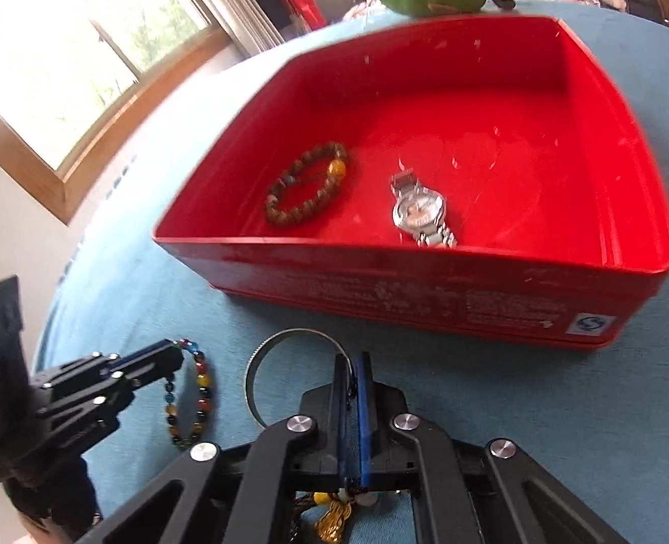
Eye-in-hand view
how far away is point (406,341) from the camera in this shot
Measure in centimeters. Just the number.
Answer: 14.2
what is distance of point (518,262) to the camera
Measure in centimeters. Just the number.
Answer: 7.0
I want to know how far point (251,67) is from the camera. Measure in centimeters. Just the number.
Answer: 59.4
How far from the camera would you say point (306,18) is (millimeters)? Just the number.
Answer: 1664
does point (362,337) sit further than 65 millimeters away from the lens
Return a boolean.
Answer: True
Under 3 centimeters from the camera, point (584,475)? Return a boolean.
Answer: False
